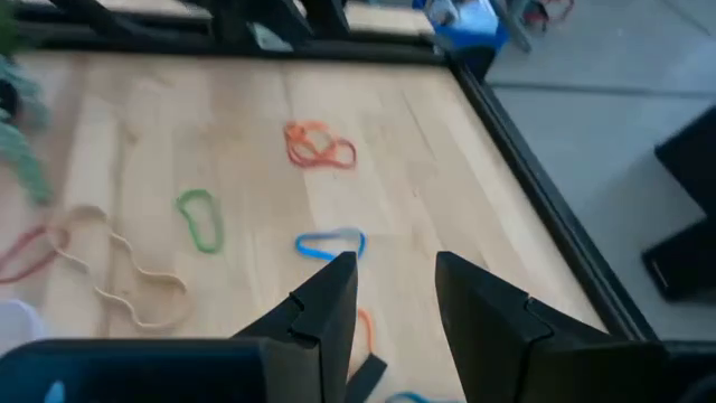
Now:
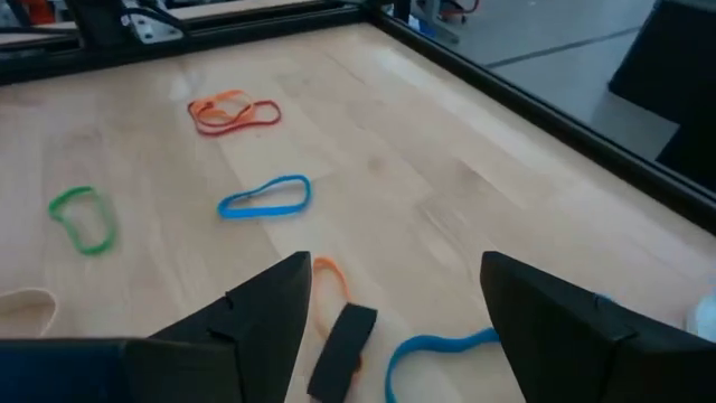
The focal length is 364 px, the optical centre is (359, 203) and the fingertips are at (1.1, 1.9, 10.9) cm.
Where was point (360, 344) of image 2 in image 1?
[372, 390]
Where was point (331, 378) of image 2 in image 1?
out of view
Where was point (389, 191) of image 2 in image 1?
[420, 266]
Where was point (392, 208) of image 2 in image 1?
[418, 282]
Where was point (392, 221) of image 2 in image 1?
[415, 293]
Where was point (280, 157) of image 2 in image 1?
[347, 206]
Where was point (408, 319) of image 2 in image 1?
[406, 376]
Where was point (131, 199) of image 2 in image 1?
[234, 211]
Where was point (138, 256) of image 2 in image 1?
[236, 264]
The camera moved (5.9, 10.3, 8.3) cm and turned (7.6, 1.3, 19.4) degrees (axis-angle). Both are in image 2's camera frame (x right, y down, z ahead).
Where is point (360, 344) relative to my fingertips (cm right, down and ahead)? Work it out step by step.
Match in image 1: (372, 390)
Lens distortion: small
Corrected for the turn = (372, 390) rotated by (-7.6, -1.3, -19.4) degrees = (439, 439)
Shift in y = 439 − 344 = 95 px
Pixels from centre = 439 − 203 = 236 px
Depth = (focal length × move down − pixels from centre × move ahead) ÷ shift = (364 × 10.3 − 236 × 8.3) ÷ 95 = (3749.2 − 1958.8) ÷ 95 = 1790.4 ÷ 95 = 18.8 cm
Right of the camera = (x − centre x) × depth ÷ focal length = (360 − 359) × 18.8 ÷ 364 = 0.1 cm
Down from the camera = (y − centre y) × depth ÷ focal length = (344 − 203) × 18.8 ÷ 364 = 7.3 cm
Offset = (right, down, depth) − fingertips = (0.1, 7.3, 18.8) − (1.1, 1.9, 10.9) = (-1.0, 5.4, 7.9) cm
Would closing now pinch that exact spot? no
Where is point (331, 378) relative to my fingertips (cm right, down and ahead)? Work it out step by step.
Match in image 1: out of view, so can't triangulate
Estimated depth ≈ 18.0 cm
Right of the camera = (x − centre x) × depth ÷ focal length = (331 − 359) × 18.0 ÷ 364 = -1.4 cm
Down from the camera = (y − centre y) × depth ÷ focal length = (378 − 203) × 18.0 ÷ 364 = 8.7 cm
Offset = (right, down, depth) − fingertips = (-1.4, 8.7, 18.0) − (1.1, 1.9, 10.9) = (-2.5, 6.8, 7.1) cm
Would closing now pinch that exact spot? no
